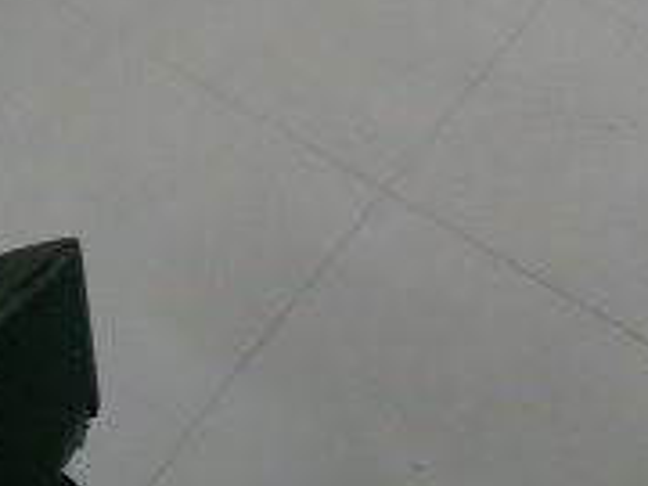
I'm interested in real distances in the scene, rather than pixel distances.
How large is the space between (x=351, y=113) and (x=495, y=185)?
0.050 meters

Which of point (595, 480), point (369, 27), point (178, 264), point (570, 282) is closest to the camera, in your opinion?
point (595, 480)

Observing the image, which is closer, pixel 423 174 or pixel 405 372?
pixel 405 372

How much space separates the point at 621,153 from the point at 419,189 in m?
0.058

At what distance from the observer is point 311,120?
23.8 centimetres

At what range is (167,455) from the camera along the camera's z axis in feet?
0.648

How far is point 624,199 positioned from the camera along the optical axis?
0.209 metres

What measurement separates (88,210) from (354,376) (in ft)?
0.311

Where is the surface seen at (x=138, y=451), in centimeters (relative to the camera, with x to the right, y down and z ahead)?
(-4.5, 5.2, 19.9)

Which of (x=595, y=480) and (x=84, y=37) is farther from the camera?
(x=84, y=37)

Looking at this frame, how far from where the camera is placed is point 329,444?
0.630 ft

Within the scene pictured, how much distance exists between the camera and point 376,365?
7.86 inches

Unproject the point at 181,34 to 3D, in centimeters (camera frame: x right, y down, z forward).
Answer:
(-4.6, -6.9, 26.3)

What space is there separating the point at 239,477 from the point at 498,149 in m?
0.114

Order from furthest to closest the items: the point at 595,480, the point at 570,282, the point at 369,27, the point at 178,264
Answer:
the point at 369,27
the point at 178,264
the point at 570,282
the point at 595,480

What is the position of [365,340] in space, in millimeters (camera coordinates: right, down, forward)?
(11, 25, 203)

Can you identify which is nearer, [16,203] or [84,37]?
[16,203]

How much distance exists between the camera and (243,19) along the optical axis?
0.262m

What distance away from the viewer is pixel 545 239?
0.682ft

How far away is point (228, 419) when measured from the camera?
0.653 ft

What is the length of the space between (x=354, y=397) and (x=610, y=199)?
0.088 metres

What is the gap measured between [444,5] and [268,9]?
0.059m

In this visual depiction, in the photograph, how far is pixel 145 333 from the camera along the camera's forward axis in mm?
214
